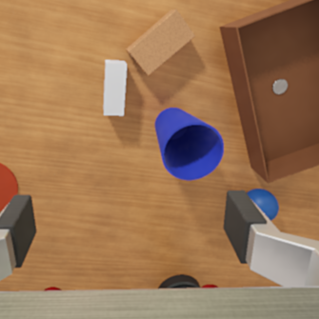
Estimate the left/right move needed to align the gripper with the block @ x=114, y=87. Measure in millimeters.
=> Approximately 16 millimeters left.
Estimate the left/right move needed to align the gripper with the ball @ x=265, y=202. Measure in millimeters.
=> Approximately 229 millimeters right.
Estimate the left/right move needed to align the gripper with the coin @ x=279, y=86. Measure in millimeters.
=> Approximately 241 millimeters right.
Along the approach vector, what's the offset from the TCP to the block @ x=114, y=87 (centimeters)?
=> That'd be 28.7 centimeters.
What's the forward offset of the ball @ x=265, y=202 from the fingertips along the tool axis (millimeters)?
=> Something like 301 millimeters.
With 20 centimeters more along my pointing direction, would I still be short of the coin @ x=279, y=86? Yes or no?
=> yes
